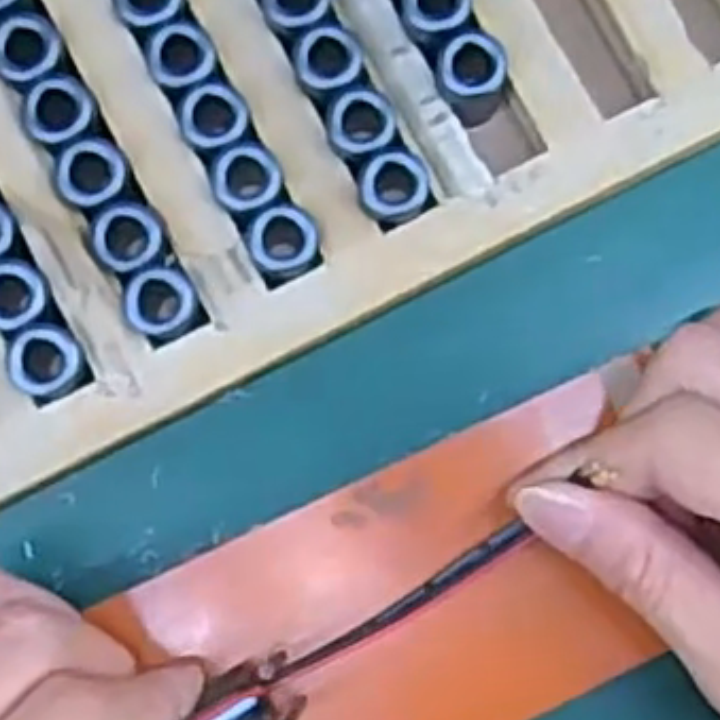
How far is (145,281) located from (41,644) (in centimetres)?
8.8

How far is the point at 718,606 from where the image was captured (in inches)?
11.76

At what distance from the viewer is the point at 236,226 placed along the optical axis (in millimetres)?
334

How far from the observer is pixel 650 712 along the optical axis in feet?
1.128

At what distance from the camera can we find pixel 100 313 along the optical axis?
1.088 ft

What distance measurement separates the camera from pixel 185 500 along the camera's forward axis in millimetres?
356

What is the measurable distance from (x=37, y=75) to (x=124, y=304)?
0.061 metres

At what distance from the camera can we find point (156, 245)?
329 mm

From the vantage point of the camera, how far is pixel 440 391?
35.9 cm

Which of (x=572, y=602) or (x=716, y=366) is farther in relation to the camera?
(x=572, y=602)

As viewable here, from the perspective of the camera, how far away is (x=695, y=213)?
36.0 cm

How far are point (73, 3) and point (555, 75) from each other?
0.401 ft

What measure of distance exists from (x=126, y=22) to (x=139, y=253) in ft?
0.192

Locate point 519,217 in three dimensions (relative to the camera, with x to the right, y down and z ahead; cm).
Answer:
(4.0, -3.6, 33.5)

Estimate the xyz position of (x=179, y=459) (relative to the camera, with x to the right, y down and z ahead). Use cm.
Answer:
(-4.7, 2.6, 35.6)

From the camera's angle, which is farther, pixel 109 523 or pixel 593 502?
pixel 109 523

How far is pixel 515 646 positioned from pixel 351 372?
84 millimetres

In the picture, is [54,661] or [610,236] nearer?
[54,661]

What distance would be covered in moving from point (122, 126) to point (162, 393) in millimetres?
67

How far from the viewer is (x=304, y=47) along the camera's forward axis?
333 mm

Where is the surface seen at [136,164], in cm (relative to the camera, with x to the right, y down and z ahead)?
(-5.5, -4.8, 33.6)
